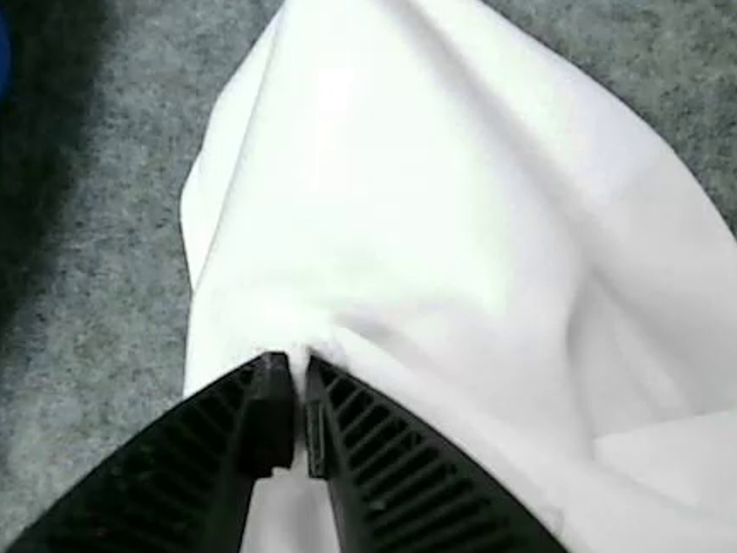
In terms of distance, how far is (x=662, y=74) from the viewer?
141 mm

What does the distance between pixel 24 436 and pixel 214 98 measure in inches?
2.80

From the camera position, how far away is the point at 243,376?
0.387 ft

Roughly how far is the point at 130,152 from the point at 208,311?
0.035m

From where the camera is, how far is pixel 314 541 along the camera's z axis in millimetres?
131

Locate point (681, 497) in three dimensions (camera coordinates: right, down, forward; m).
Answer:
(0.049, 0.035, 0.128)

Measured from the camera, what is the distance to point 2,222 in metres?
0.141

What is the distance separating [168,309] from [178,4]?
5.7cm

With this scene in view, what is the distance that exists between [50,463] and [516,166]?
0.098 metres

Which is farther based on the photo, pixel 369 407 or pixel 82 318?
pixel 82 318

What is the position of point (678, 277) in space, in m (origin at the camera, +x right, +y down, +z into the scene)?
(0.050, 0.000, 0.130)

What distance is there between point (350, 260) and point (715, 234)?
60mm

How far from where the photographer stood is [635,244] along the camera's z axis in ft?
0.424

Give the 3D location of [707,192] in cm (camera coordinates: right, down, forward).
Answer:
(6.0, -1.5, 14.2)

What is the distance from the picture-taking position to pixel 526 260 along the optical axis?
124 mm

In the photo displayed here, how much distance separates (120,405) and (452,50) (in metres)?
0.086

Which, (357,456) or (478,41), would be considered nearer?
(357,456)

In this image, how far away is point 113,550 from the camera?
0.084 meters

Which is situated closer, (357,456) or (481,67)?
(357,456)

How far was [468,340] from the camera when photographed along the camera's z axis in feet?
0.412

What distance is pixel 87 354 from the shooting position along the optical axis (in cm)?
14.1
